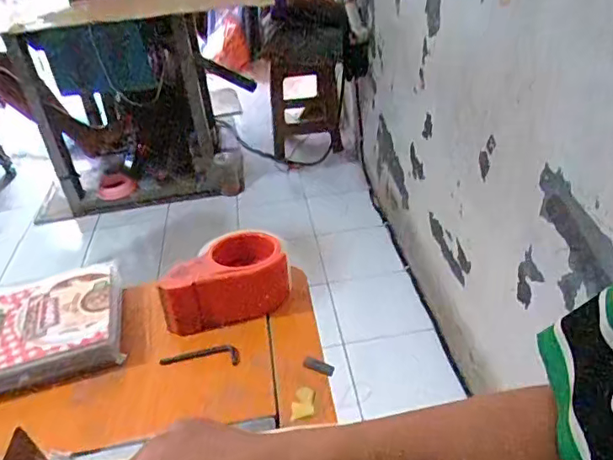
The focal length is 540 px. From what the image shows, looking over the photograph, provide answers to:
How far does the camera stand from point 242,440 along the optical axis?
40.4 cm

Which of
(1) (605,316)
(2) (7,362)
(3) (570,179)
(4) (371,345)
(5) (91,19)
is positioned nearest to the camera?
(1) (605,316)

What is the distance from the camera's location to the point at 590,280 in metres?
0.81

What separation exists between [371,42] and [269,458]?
7.519ft

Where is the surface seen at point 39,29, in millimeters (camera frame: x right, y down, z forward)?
(-1193, -895, 2499)

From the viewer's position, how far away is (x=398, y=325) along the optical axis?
5.562 feet

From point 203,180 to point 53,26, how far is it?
951 mm

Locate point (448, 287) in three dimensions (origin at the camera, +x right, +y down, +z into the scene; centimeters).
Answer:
(40.3, 16.4, 151.9)

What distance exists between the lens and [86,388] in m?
0.54

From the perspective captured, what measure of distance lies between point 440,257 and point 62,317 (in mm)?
1142

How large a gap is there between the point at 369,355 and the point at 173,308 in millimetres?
1223

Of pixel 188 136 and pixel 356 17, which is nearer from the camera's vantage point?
pixel 356 17

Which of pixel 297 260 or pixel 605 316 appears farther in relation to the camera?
pixel 297 260

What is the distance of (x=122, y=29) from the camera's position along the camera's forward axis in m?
2.50

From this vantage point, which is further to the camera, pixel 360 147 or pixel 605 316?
pixel 360 147

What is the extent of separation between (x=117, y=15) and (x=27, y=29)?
40.1cm

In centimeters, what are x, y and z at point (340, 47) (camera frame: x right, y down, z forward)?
(17.7, -93.6, 277.8)

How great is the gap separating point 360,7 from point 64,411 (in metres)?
2.31

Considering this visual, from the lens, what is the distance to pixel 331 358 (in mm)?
1669

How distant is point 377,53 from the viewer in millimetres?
2379

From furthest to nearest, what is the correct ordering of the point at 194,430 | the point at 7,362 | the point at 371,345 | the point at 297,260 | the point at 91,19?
the point at 91,19
the point at 297,260
the point at 371,345
the point at 7,362
the point at 194,430

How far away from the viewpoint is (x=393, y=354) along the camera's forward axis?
1.70 m

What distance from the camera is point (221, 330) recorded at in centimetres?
57.6
